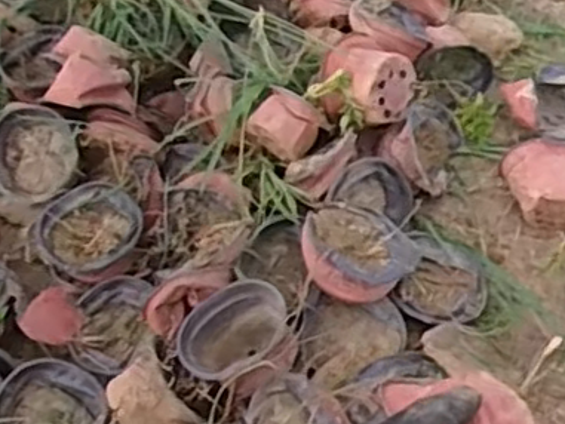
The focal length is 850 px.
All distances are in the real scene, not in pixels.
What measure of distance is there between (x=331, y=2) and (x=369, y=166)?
25.0 cm

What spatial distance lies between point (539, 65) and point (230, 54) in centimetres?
36.5

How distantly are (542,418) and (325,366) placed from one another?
20.3cm

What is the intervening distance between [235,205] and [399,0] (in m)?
0.339

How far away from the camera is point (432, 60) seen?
981 millimetres

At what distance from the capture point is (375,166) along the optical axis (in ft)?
2.920

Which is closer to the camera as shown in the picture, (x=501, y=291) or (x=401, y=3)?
(x=501, y=291)

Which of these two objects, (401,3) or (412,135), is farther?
(401,3)

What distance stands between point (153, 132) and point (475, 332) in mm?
429

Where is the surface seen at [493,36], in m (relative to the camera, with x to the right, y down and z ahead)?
(0.261, -0.218, 1.058)

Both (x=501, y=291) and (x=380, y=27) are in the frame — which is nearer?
(x=501, y=291)

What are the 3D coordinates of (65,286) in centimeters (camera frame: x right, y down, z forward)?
(-21.5, 7.4, 83.6)

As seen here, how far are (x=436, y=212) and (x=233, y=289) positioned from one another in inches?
10.61

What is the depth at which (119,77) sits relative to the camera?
906 millimetres

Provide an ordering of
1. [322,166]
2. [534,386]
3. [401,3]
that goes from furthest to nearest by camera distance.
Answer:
[401,3] > [322,166] > [534,386]

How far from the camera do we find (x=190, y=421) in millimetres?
744

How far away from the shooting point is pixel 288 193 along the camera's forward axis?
0.845m

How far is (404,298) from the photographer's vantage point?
2.699ft

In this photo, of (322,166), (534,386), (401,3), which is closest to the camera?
(534,386)

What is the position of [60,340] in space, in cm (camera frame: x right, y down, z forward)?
(-21.6, 12.5, 81.6)

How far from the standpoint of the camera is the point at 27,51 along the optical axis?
1.074 metres

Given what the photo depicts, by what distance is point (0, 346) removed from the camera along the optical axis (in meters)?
0.843

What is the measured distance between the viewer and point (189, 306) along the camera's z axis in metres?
0.798
